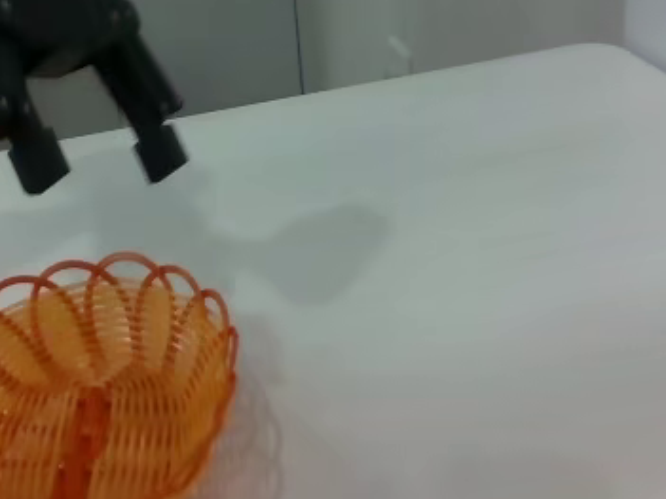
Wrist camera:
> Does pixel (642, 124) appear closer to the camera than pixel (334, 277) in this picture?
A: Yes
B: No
B
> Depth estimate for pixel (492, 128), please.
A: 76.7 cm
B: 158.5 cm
A
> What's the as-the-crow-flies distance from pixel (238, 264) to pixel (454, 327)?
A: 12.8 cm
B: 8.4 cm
A
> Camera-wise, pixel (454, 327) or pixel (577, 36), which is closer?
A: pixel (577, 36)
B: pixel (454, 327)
B
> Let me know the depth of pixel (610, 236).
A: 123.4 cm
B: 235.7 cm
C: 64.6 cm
C
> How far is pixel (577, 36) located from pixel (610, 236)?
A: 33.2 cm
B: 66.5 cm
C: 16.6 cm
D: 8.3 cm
B
